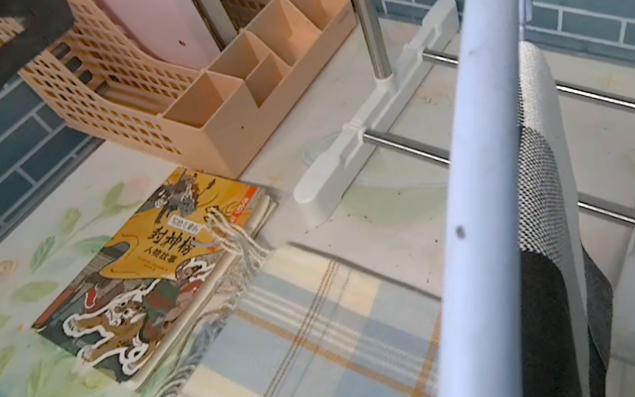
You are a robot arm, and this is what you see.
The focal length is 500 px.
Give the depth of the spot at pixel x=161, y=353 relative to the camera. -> I'd say 57.2cm.
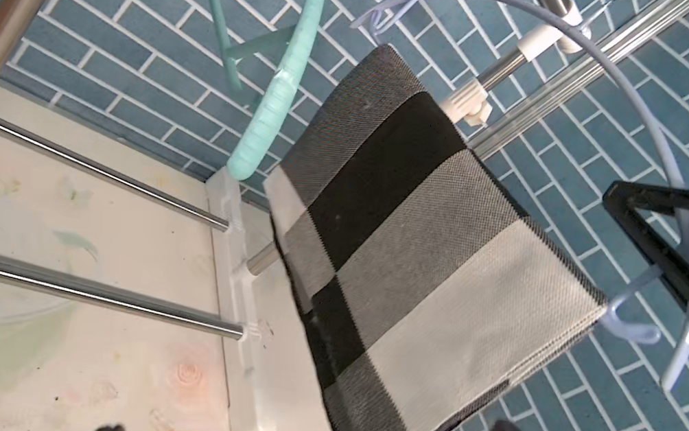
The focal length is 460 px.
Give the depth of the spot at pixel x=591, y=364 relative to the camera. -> I'd say 72.9cm.
